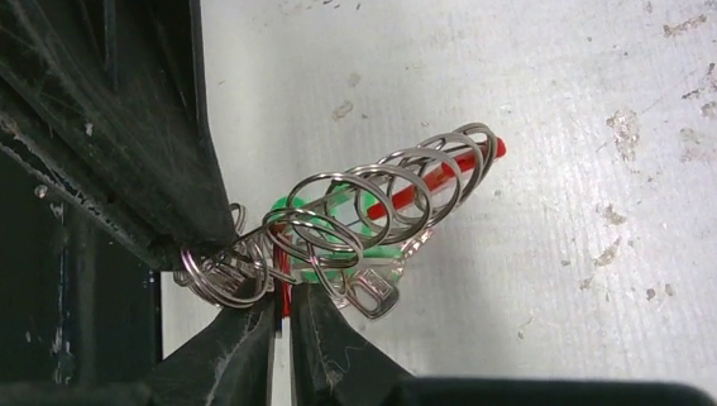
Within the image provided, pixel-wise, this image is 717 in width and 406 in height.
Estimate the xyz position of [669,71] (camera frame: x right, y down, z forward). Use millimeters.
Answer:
(125, -53, 241)

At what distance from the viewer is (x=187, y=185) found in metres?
0.101

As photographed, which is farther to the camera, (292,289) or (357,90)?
(357,90)

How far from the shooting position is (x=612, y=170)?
0.780 feet

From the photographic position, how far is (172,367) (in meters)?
0.083

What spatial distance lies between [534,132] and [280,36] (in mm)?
140

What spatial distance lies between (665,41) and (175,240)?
22.7 centimetres

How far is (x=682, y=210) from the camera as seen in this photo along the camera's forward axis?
8.97 inches

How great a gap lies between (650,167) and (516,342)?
0.088 metres

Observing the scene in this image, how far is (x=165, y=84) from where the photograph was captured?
112 mm

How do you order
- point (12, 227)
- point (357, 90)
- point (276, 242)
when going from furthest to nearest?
point (12, 227), point (357, 90), point (276, 242)

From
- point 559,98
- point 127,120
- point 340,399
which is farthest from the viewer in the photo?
point 559,98

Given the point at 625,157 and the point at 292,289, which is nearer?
the point at 292,289

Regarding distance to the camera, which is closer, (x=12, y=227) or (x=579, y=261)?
(x=579, y=261)

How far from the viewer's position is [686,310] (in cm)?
21.9

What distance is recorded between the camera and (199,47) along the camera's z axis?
0.120m

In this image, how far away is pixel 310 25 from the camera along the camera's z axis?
292 millimetres

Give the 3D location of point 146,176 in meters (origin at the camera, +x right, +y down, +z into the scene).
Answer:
(-0.037, -0.005, 0.093)

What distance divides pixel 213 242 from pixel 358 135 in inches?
6.84

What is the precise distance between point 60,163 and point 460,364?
18.7 cm

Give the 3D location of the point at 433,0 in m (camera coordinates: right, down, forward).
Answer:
(0.035, -0.098, 0.276)

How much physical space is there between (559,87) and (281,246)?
17.5cm

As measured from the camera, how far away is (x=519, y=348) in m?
0.231
